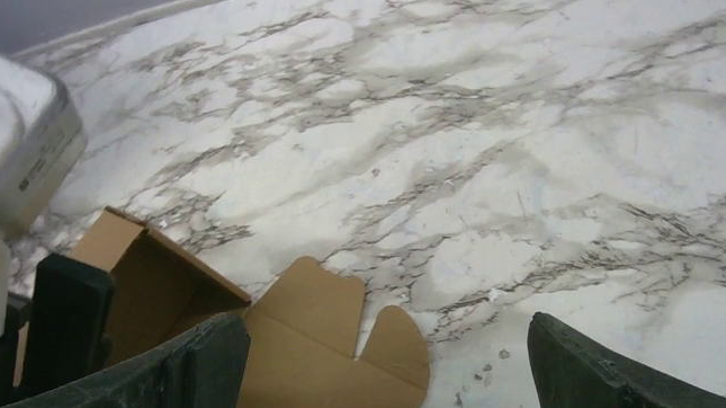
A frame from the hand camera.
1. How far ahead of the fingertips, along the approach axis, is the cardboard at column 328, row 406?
about 0.038 m
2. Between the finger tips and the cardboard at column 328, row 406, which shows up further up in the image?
the finger tips
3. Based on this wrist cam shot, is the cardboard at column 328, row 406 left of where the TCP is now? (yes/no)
yes
